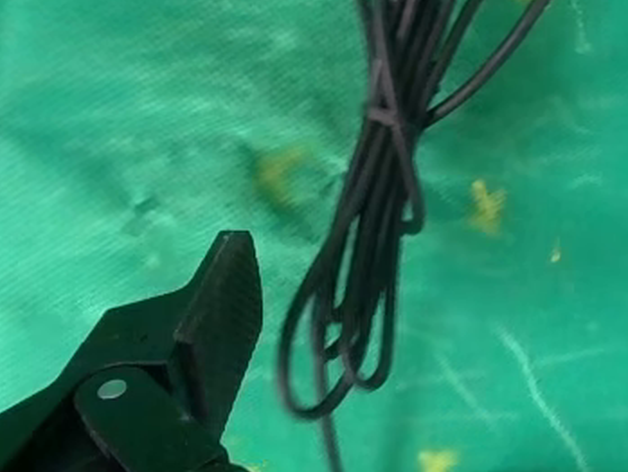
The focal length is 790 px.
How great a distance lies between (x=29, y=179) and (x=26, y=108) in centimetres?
1.5

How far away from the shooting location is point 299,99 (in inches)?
7.18

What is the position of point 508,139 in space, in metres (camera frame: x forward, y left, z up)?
(0.195, -0.050, 0.025)

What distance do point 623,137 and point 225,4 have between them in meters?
0.107

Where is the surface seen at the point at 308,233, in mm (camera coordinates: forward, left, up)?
(194, 1, 1)

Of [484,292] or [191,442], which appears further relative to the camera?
[484,292]

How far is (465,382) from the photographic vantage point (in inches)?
8.60

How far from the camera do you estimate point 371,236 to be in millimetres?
170

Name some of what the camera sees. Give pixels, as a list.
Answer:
- cord (405, 92)

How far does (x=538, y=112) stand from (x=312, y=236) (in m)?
0.065

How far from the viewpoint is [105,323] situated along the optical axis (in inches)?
4.85

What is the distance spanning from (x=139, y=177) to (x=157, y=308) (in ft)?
0.213

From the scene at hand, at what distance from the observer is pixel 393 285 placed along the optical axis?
0.179 metres

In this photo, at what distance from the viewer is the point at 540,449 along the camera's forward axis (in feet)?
0.760

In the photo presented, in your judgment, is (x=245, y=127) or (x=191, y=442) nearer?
(x=191, y=442)

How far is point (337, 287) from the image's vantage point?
17.5 cm

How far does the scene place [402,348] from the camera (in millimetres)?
211

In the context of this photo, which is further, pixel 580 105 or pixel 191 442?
pixel 580 105
